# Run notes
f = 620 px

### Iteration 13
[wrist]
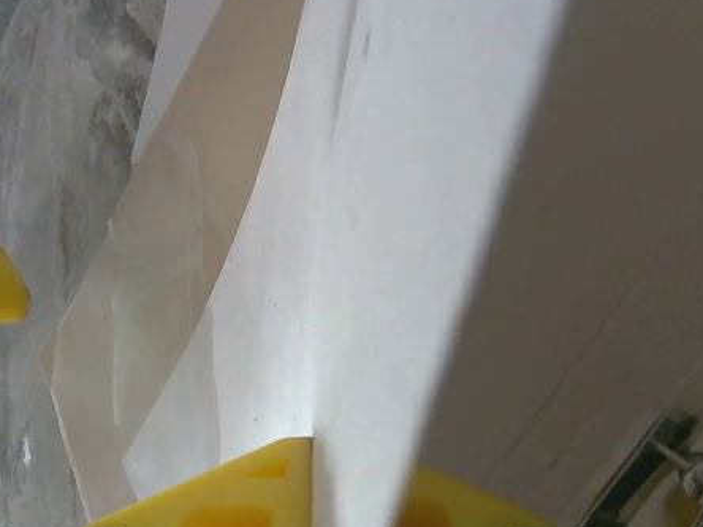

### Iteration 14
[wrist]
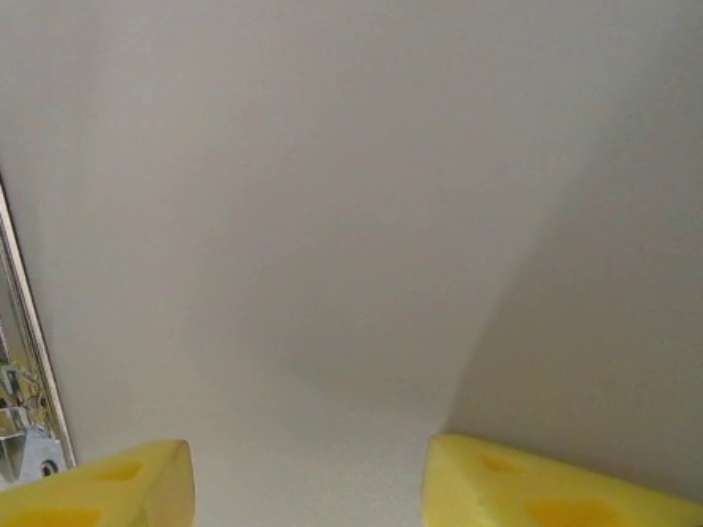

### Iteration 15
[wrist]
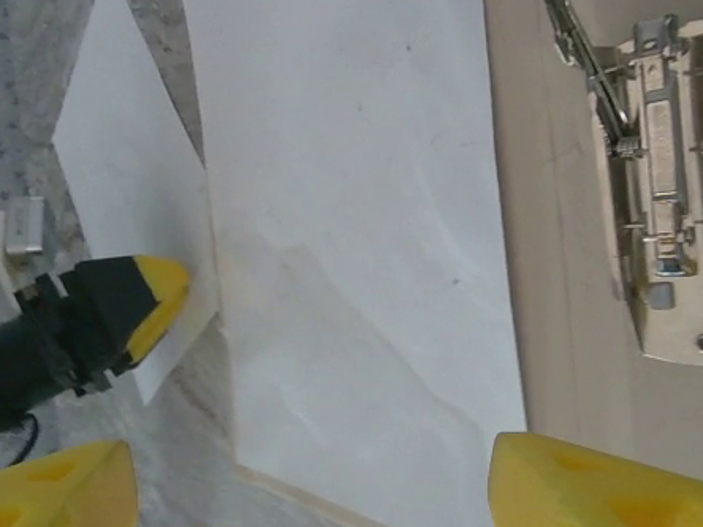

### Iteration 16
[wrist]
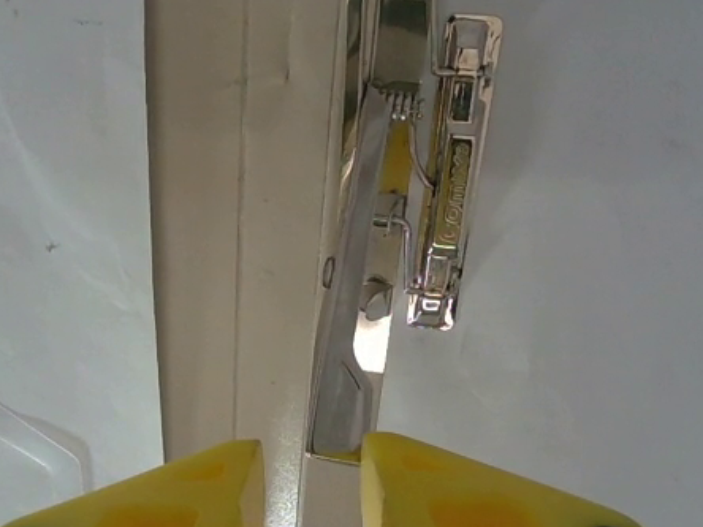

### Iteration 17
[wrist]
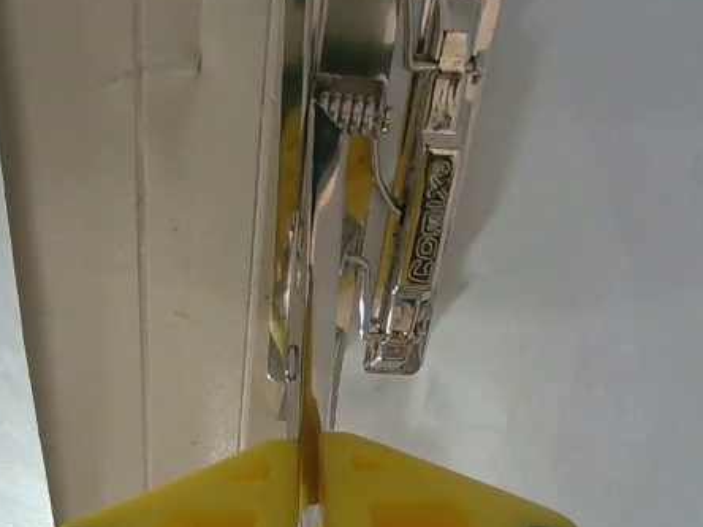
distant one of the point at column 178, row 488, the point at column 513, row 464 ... The point at column 513, row 464
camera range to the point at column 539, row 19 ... 90 mm
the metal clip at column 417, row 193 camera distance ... 97 mm
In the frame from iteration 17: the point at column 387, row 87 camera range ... 84 mm
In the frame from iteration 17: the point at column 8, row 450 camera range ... 126 mm
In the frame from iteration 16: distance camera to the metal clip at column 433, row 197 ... 137 mm
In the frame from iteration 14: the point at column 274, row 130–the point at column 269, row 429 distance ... 53 mm
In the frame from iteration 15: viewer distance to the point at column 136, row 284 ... 377 mm
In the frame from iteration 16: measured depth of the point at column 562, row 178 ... 138 mm
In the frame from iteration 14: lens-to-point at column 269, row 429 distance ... 111 mm
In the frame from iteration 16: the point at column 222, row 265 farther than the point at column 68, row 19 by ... 24 mm
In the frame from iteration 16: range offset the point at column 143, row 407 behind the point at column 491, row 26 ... 44 mm
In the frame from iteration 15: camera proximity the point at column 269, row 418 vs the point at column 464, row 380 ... The point at column 464, row 380
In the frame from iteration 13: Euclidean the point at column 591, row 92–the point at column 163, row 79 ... 234 mm
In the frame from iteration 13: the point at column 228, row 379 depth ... 231 mm
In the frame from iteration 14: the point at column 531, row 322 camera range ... 82 mm
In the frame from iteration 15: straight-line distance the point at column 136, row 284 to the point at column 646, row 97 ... 299 mm
